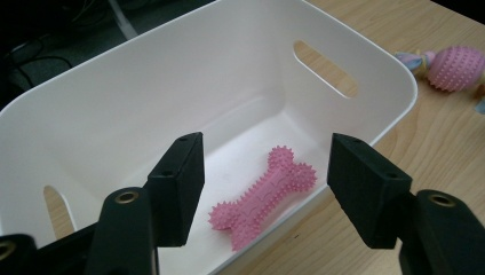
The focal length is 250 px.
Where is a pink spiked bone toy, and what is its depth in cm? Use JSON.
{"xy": [263, 194], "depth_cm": 25.0}
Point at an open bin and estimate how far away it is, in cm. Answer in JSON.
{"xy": [142, 91], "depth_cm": 24.3}
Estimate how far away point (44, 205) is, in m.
0.177
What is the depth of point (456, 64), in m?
0.300
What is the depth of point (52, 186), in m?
0.196
